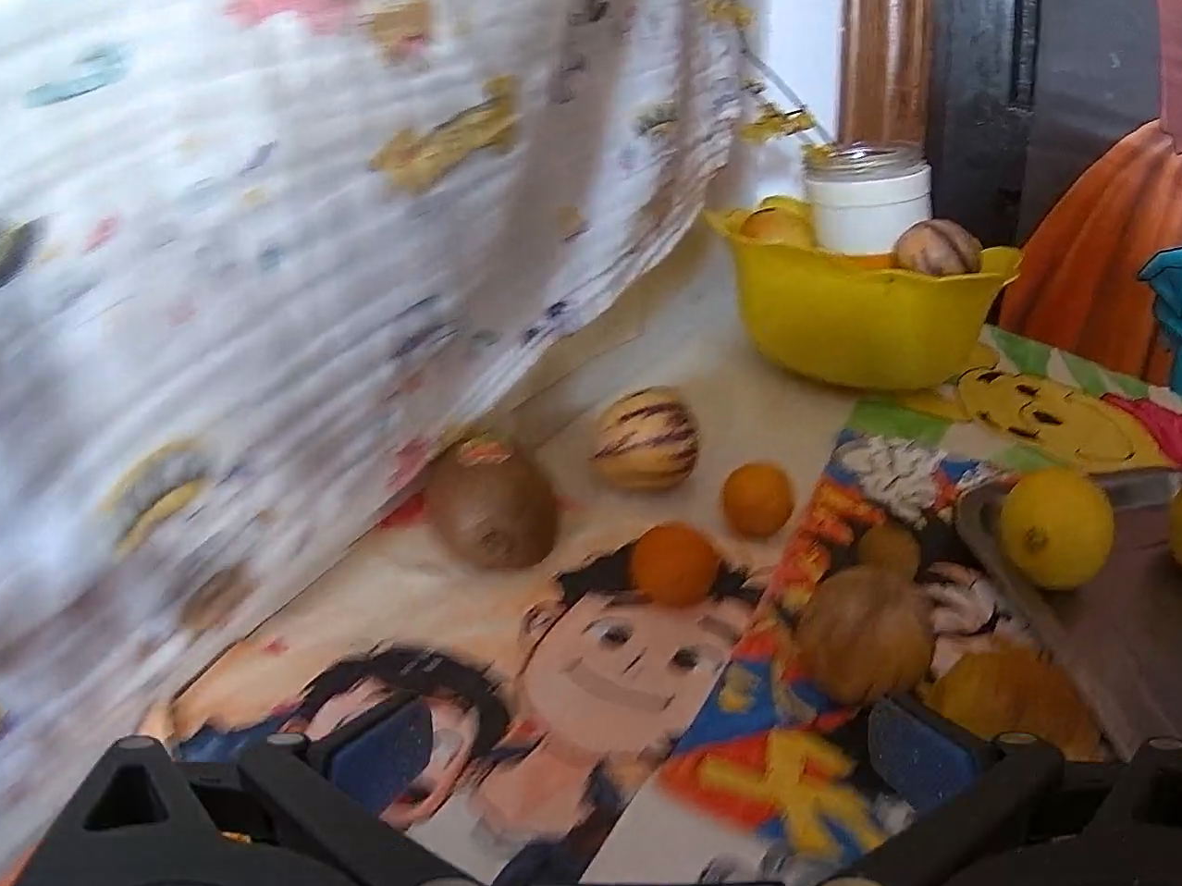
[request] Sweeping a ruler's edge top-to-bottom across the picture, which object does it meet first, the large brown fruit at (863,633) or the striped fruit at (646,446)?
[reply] the striped fruit
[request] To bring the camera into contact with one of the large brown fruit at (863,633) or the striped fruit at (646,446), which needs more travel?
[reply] the striped fruit
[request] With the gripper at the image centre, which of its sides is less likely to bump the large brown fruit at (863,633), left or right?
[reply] left
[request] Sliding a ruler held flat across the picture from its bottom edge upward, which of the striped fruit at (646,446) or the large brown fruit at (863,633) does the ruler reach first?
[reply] the large brown fruit
